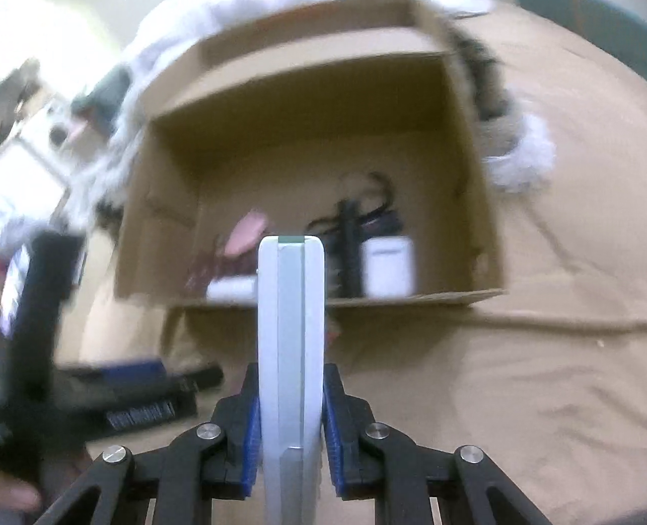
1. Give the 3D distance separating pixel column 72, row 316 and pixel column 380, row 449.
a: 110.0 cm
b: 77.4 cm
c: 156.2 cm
c
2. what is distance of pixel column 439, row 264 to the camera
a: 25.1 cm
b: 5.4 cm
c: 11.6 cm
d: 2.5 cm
a
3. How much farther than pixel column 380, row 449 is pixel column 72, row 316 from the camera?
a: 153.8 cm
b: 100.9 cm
b
